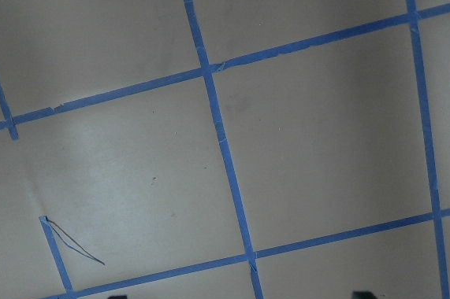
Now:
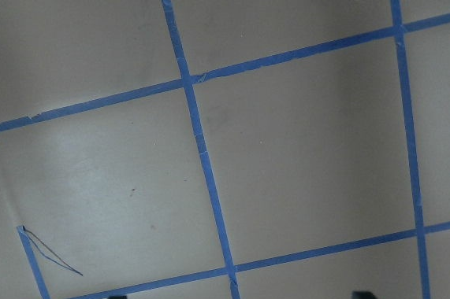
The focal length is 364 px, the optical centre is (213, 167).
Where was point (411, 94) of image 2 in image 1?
[426, 79]
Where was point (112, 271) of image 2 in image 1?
[133, 260]
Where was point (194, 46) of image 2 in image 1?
[213, 35]
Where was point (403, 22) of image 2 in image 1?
[417, 9]
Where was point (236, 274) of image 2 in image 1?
[256, 260]
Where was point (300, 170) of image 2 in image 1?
[318, 156]
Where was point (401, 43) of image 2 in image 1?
[415, 30]
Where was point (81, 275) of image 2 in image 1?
[103, 263]
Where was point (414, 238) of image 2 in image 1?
[431, 222]
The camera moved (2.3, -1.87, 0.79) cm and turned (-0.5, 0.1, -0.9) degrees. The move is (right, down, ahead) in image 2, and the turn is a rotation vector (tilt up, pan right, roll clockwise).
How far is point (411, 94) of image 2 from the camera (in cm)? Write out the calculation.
Match in image 1: (426, 79)
Lens distortion: small
Corrected for the turn = (426, 79) rotated by (0.5, -0.1, 0.9) degrees = (427, 79)
Shift in x = 427 - 411 = 16 px
Pixels from centre = 427 - 213 = 214 px
Depth = (focal length × move right - pixels from centre × move ahead) / shift = (364 × 2.3 - 214 × 0.79) / 16 = (837.2 - 169.06) / 16 = 668.14 / 16 = 41.8 cm
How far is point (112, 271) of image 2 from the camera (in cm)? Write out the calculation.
Match in image 1: (133, 260)
Lens distortion: small
Corrected for the turn = (133, 260) rotated by (0.5, -0.1, 0.9) degrees = (131, 255)
Shift in x = 131 - 112 = 19 px
Pixels from centre = 131 - 213 = -82 px
Depth = (focal length × move right - pixels from centre × move ahead) / shift = (364 × 2.3 - (-82) × 0.79) / 19 = (837.2 - (-64.78)) / 19 = 901.98 / 19 = 47.5 cm
